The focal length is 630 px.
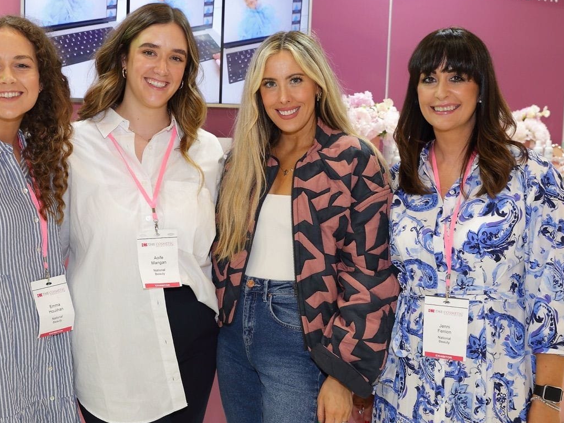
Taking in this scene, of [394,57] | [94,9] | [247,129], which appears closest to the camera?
[247,129]

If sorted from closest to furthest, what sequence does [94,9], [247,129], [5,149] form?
[5,149] < [247,129] < [94,9]

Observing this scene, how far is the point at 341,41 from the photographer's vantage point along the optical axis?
12.6 feet

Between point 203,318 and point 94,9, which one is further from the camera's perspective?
point 94,9

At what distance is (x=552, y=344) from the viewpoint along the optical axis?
1.98 meters

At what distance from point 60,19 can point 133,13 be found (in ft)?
3.61

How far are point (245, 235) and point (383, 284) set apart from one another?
1.56ft

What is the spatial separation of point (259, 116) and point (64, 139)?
0.70 metres

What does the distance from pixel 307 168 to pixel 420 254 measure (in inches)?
17.9

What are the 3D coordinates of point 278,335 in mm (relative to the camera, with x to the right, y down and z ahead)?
(-12, 396, 2035)

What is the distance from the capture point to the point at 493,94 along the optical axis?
6.81 feet

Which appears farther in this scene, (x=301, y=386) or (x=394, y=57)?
(x=394, y=57)

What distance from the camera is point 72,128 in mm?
2137

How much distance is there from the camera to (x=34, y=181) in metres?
1.94

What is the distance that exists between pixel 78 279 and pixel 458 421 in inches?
50.2

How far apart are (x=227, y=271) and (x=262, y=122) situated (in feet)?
1.88

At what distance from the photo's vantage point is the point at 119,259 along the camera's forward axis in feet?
6.56

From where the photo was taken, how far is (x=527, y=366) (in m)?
2.04

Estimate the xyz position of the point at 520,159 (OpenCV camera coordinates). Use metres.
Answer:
(0.75, -0.17, 2.05)

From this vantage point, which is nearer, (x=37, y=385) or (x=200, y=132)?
(x=37, y=385)

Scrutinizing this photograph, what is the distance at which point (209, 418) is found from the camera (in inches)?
144

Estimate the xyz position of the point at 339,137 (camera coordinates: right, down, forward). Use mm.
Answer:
(194, -252, 2163)

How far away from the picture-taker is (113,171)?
208cm
